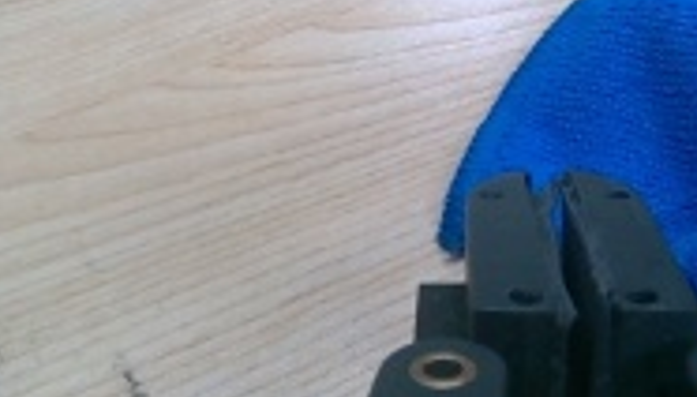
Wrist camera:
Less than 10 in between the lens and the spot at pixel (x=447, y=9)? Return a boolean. True
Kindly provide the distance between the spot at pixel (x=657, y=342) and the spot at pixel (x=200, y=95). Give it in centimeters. Roughly 12.1 cm.
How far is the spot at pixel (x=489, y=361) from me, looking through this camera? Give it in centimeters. Roughly 7.2 cm.
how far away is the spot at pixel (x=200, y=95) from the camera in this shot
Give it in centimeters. Roughly 17.4 cm.
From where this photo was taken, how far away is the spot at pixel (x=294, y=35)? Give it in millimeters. Roughly 182 mm.
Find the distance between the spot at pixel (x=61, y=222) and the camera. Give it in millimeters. Roughly 157 mm.
